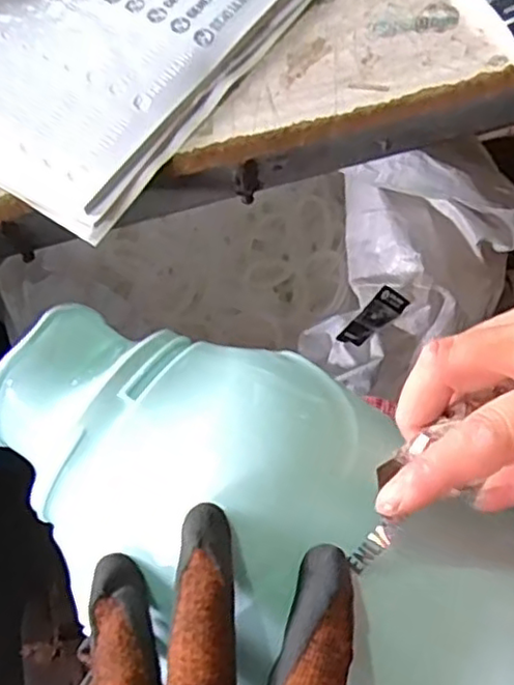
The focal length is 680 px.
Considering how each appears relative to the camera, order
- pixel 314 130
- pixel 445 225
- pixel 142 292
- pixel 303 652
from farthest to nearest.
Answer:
pixel 142 292 > pixel 445 225 > pixel 314 130 > pixel 303 652

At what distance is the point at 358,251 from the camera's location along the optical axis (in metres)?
0.561

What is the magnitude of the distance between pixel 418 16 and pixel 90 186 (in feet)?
0.761

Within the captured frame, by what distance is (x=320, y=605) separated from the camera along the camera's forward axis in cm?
20.6

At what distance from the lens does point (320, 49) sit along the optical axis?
436 millimetres

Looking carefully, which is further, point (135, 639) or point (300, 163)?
point (300, 163)

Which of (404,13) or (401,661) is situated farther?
(404,13)

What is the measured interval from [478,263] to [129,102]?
0.307 metres

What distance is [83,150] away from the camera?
0.400 metres

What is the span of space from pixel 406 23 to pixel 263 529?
0.348 metres

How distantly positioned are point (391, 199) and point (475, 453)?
0.385 metres

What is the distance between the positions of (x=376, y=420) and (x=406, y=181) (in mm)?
303

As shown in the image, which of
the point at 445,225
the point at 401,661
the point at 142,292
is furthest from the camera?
the point at 142,292

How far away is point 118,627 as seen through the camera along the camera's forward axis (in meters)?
0.216

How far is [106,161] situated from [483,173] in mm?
297

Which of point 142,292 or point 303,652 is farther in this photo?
point 142,292

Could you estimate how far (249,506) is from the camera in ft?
0.757

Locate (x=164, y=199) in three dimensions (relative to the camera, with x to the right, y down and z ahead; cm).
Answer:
(-5.7, -8.8, 43.6)

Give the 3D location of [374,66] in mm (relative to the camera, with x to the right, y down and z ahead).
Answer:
(72, -166, 424)

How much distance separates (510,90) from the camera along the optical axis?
0.416 meters

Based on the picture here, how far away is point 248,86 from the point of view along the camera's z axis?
1.400 feet

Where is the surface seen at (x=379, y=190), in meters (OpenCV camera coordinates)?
(0.099, -0.120, 0.552)

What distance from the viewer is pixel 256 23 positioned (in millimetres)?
438
